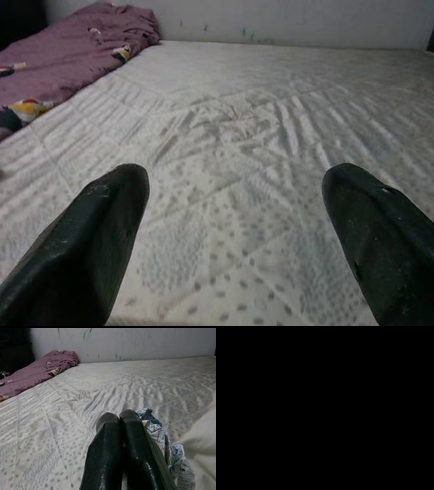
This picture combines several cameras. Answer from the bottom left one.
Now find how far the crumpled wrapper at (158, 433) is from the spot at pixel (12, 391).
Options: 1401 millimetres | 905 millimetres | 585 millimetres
905 millimetres
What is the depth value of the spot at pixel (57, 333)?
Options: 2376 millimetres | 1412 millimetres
1412 millimetres
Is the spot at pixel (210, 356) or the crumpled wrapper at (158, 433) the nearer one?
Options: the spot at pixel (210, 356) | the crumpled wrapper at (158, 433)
the crumpled wrapper at (158, 433)
